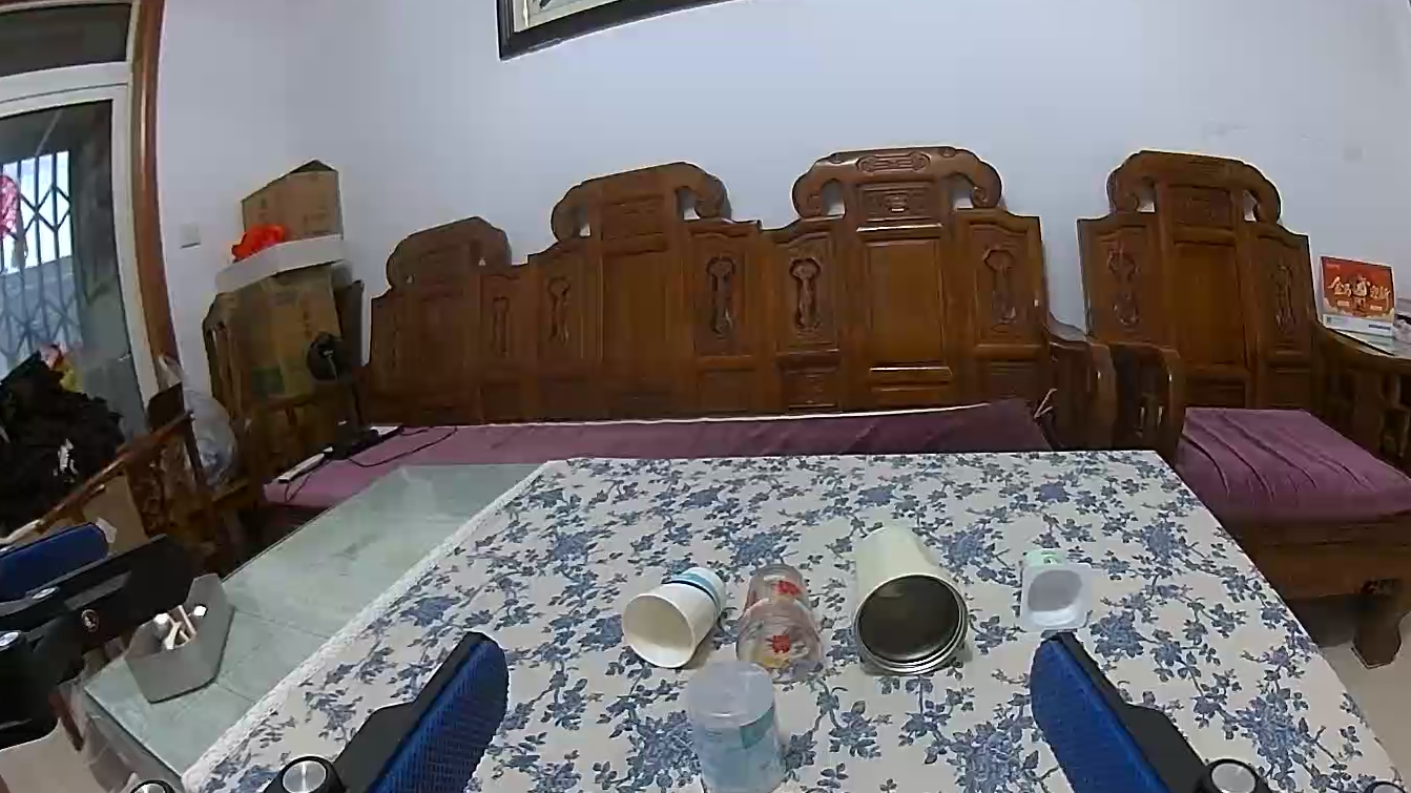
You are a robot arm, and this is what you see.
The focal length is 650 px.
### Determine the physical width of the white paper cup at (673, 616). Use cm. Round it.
6 centimetres.

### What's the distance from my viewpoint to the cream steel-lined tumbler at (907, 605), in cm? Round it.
52 centimetres.

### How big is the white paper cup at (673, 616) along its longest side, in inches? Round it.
4 inches.

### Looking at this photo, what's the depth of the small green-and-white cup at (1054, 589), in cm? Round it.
52 centimetres.

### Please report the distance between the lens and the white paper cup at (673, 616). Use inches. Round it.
20 inches.

